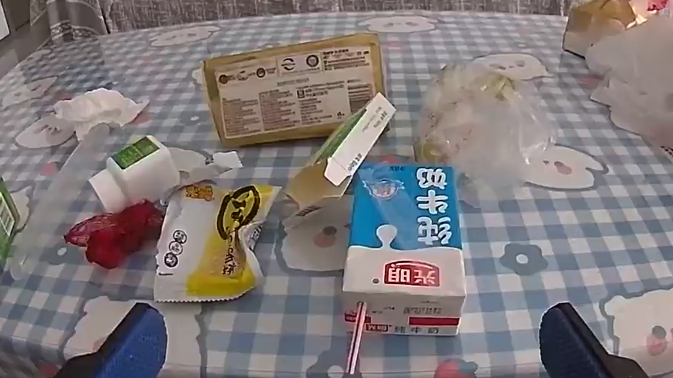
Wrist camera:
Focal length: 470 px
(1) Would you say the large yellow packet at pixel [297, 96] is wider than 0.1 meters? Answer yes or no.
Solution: No.
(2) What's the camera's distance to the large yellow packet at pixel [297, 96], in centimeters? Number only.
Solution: 39.1
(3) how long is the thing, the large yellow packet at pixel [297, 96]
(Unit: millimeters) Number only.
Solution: 157
